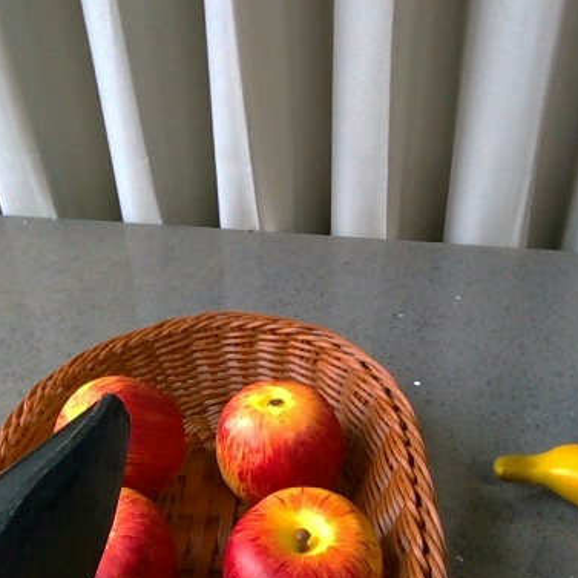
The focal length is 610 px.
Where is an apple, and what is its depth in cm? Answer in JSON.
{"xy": [304, 566], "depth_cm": 25.0}
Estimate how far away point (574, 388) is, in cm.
47.3
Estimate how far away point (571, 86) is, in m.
0.586
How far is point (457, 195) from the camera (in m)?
0.657
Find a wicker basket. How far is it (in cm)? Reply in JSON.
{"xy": [201, 356], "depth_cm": 42.6}
